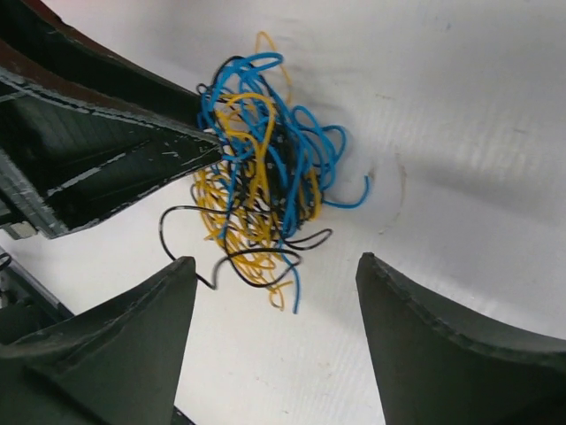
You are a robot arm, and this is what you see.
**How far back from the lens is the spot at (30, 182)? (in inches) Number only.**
5.7

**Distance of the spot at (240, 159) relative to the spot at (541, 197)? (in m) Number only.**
0.128

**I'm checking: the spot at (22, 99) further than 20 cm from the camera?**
no

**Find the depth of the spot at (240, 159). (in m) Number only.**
0.185

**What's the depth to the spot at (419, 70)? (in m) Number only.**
0.168

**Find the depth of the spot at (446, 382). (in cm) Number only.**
7.1

